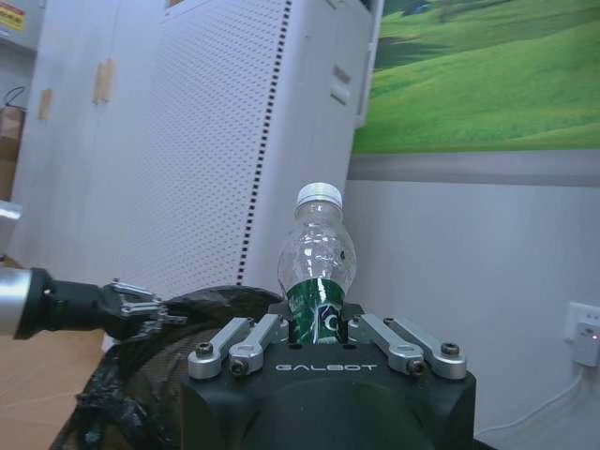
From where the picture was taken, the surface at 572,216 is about 0.807 m away.
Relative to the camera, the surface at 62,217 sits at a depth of 1.504 m.
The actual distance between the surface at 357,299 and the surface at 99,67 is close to 1.310 m.
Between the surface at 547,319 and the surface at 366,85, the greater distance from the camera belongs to the surface at 366,85.
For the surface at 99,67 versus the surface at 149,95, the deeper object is the surface at 99,67.
